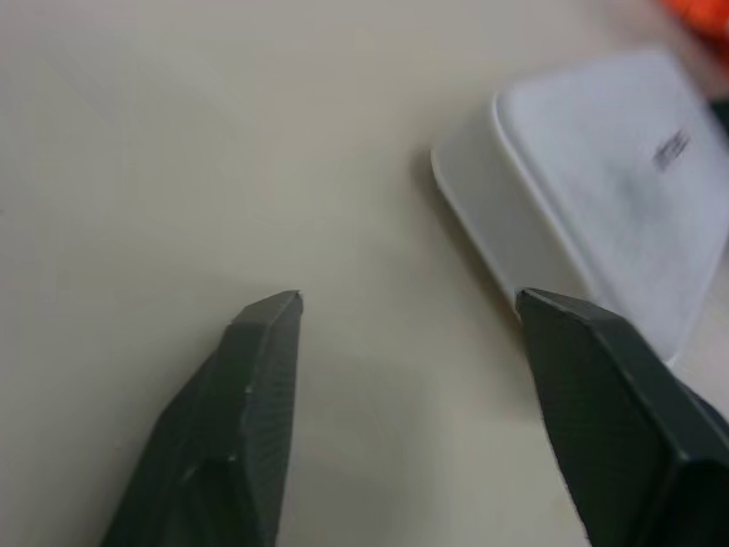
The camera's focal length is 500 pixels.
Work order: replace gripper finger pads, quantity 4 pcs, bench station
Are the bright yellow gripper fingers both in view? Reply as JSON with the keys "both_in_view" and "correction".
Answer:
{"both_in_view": true, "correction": "The gripper fingers are black, not bright yellow."}
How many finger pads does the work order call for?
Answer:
The work order calls for 4 pcs.
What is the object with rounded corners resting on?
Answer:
A plain beige surface
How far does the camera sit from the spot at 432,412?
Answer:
Measured from the camera, the spot at 432,412 is 115 millimeters away.
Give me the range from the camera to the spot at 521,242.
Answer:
The camera is separated from the spot at 521,242 by 127 millimeters.
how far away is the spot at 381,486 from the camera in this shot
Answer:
Along the camera's viewing axis, the spot at 381,486 is 99 millimeters out.
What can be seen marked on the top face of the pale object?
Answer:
A small dark mark
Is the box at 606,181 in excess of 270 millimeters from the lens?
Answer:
No.
